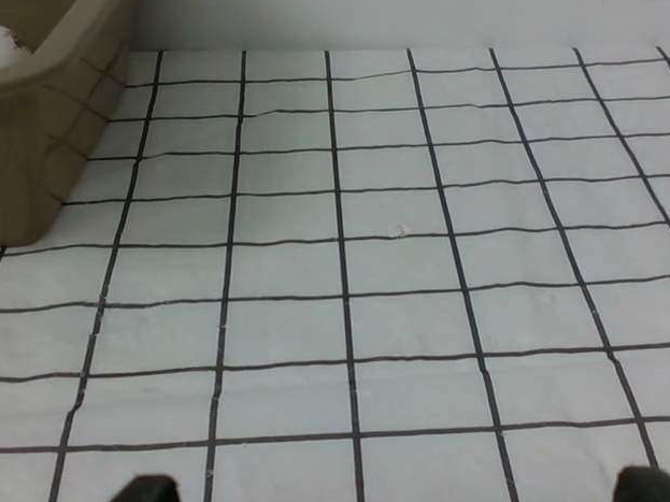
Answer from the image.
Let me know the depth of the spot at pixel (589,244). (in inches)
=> 16
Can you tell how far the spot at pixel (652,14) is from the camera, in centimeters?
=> 57
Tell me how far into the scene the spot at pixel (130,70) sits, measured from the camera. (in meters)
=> 0.57
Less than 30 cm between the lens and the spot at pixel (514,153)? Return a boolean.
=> false
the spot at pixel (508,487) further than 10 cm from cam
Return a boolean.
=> true
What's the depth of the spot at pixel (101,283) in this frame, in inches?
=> 16
